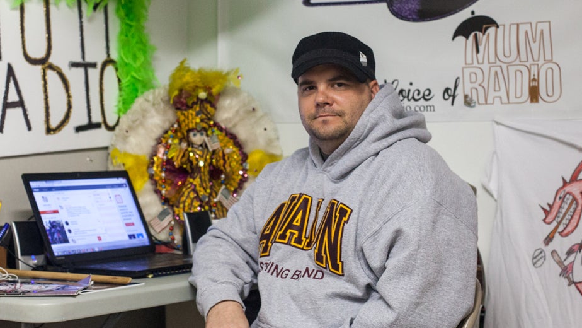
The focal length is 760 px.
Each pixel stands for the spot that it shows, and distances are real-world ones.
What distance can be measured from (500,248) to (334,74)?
82 cm

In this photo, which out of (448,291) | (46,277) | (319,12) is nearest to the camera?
(448,291)

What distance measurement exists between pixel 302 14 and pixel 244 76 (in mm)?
332

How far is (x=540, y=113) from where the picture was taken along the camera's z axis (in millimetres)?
2191

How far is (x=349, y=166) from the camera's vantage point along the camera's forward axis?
170cm

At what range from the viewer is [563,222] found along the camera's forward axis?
2.13 meters

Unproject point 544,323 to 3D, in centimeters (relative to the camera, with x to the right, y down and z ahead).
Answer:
(69, 43, 211)

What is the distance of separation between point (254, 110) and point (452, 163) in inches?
26.3

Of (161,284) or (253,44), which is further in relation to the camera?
(253,44)

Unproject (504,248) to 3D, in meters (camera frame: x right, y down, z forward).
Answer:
(0.62, 0.25, 2.23)

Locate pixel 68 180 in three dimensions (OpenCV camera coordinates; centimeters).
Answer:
(-62, 5, 211)

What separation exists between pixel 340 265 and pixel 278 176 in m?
0.38

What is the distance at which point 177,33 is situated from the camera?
2869 mm

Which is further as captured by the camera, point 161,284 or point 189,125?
point 189,125

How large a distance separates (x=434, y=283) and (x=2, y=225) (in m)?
1.28

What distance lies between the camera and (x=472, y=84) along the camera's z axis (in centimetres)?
231

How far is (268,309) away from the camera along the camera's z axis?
1688 millimetres

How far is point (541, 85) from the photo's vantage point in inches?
86.2

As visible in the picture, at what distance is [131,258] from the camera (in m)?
2.15

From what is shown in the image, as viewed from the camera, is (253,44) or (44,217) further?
(253,44)

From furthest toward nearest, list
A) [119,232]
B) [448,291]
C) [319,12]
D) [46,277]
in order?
[319,12], [119,232], [46,277], [448,291]

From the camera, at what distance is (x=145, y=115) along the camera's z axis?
8.09 feet

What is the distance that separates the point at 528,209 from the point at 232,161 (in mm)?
920
